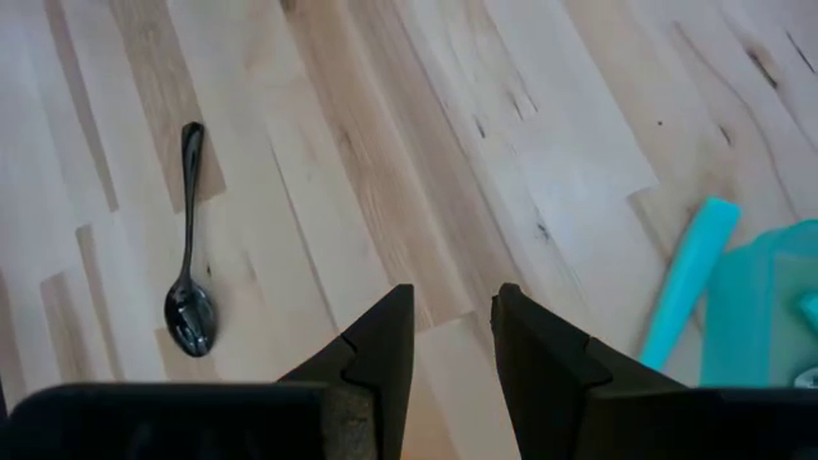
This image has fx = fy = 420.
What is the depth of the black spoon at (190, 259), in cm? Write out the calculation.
True size ~ 16.9 cm
Opposite edges: (190, 123), (190, 354)
Apparent size = 354 - 123 = 231 px
Distance = focal length * true size / apparent size = 420 * 16.9 / 231 = 30.7 cm
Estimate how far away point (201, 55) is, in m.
0.32
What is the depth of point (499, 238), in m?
0.26
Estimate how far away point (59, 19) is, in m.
0.35
